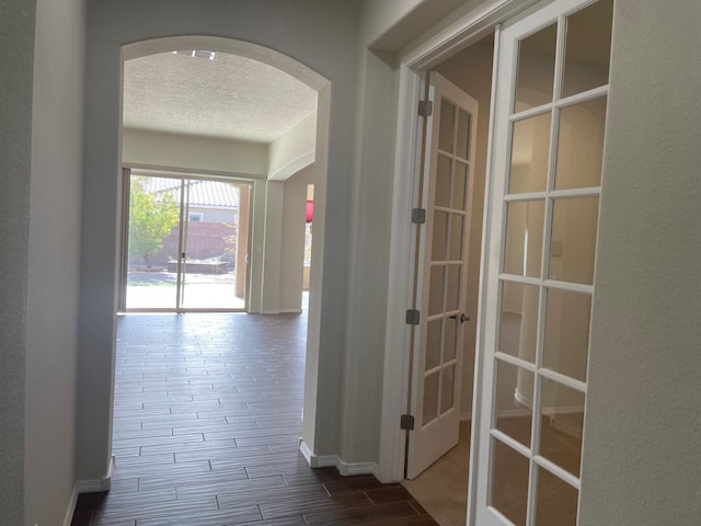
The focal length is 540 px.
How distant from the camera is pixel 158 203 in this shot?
9.41 m

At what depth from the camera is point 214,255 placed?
33.0 ft

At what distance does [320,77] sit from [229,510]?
2.44m

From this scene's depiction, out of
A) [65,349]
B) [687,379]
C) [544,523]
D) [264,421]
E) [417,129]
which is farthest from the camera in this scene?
[264,421]

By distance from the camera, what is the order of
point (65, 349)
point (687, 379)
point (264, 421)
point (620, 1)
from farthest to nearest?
point (264, 421)
point (65, 349)
point (620, 1)
point (687, 379)

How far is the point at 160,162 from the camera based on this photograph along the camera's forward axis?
8.81 metres

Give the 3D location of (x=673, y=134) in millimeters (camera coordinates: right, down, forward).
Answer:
(767, -306, 1288)

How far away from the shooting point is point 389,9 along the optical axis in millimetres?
2826

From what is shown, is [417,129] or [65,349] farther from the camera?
[417,129]

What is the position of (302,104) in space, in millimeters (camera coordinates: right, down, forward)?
(-571, -1896, 6488)

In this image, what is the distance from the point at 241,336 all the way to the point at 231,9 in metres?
5.21

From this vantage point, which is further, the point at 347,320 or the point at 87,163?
the point at 347,320

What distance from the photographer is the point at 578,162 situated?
1.95 meters

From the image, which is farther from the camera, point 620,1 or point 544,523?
point 544,523

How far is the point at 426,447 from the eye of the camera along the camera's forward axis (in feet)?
11.0

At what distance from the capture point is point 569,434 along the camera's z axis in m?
1.95

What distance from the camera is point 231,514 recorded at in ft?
8.86

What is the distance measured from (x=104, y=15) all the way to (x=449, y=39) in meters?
1.75

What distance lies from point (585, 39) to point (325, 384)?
2.28m

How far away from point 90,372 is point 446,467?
2161mm

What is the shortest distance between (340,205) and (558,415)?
1.76 m

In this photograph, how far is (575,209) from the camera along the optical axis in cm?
196

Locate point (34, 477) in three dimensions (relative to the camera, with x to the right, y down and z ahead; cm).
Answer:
(-101, 68, 173)
